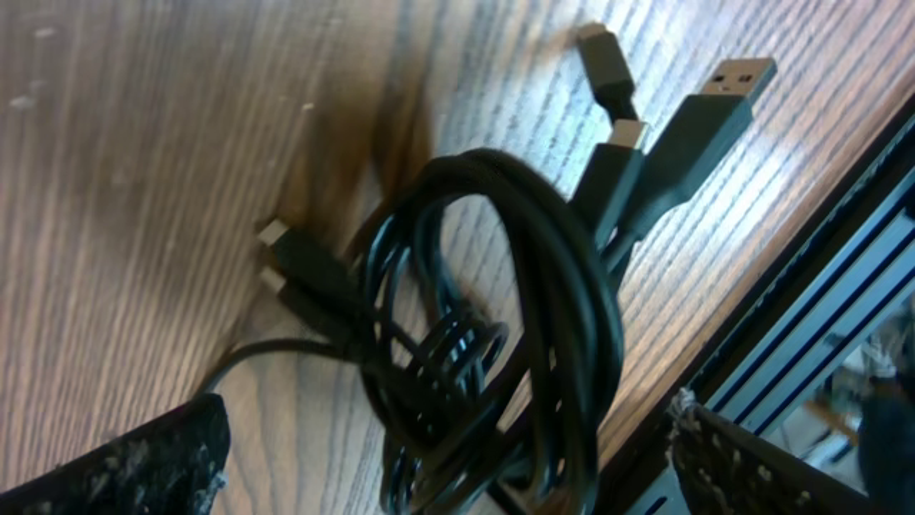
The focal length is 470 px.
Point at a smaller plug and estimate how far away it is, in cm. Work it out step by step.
Position in the image: (608, 70)
Endpoints: (589, 80), (626, 66)
Span in the image = √((626 − 589)² + (80 − 66)²) = 40 px
Physical span ≈ 1.0 cm
Depth = focal length × physical span / span in the image = 470 × 1.0 / 40 = 11.8 cm
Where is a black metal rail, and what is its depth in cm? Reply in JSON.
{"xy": [815, 286], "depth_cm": 19.9}
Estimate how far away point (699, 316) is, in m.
0.22
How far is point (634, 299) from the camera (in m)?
0.20
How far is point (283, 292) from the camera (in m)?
0.15
